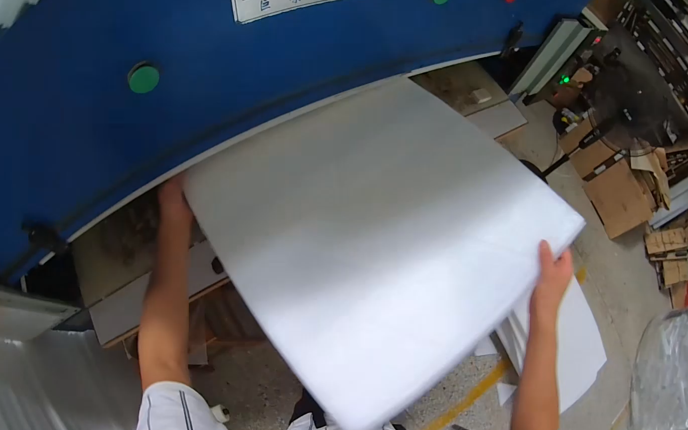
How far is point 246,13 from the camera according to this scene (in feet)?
1.01

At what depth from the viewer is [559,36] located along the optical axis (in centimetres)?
68.3

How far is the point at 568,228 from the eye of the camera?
410 millimetres

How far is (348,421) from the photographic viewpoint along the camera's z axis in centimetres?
36.3

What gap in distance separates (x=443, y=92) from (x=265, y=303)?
819 millimetres

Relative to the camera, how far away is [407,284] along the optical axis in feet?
1.39

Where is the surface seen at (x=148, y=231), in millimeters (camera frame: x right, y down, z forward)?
(-466, 34, 625)

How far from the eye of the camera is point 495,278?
41.2cm

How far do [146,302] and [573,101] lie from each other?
3.28 metres

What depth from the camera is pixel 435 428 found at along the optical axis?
1321 mm

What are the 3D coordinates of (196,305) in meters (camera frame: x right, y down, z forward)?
(-0.435, 0.260, 0.802)

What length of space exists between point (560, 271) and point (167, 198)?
672 millimetres

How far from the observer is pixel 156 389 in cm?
28.2

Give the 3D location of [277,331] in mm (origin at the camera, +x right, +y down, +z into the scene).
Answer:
(-96, 166, 413)

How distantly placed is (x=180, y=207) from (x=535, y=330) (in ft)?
2.03

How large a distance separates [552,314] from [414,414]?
1289mm

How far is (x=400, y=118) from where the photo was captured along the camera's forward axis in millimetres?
530

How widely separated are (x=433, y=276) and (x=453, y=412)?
4.725ft
